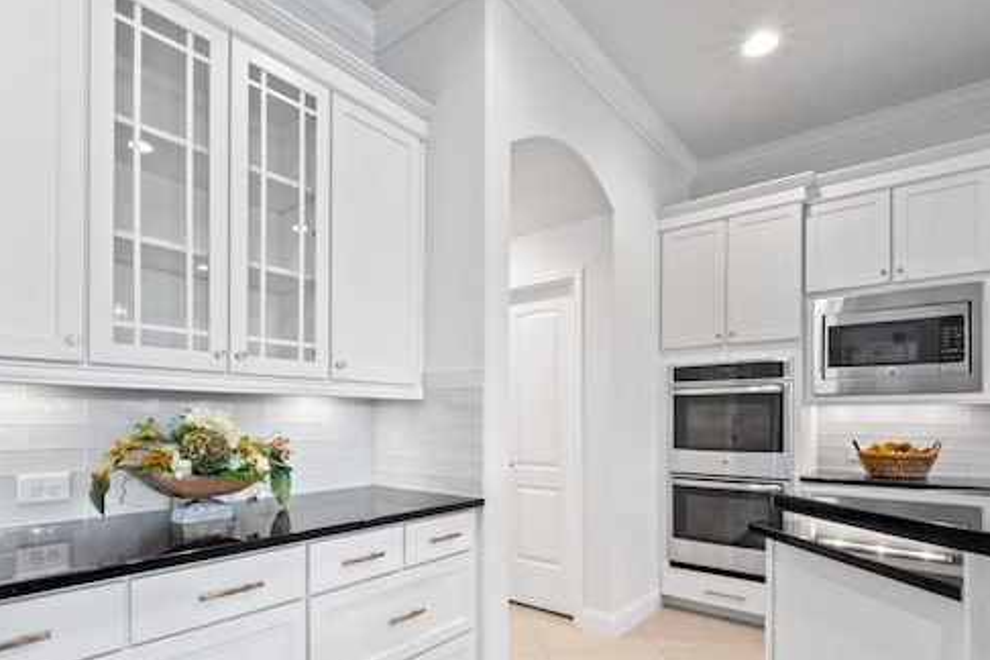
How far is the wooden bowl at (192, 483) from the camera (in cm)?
156.2
